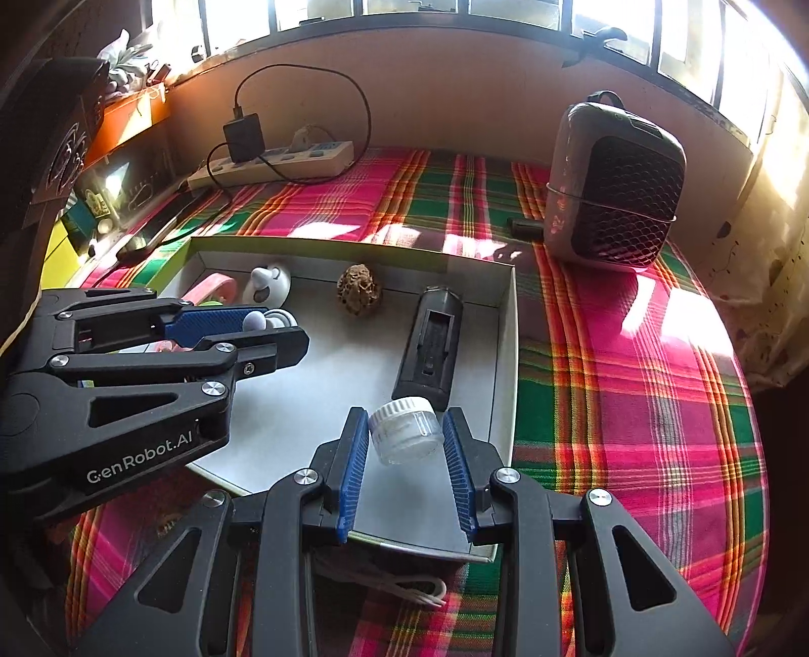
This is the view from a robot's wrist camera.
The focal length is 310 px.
If the plaid cloth located at (633, 400) stays put, which way does the small white jar go to reach it, right or left?
=> Right.
Left or right: which way does the small heater travel to reach the cream power strip in this shot?
=> Left.
The spot occupied by the plaid cloth located at (633, 400) is where the walnut located at (358, 288) needs to end up; what move in the camera's left/right, up/down and forward/back directions gets it there?
=> 162 millimeters to the right; 64 millimeters down; 16 millimeters back.
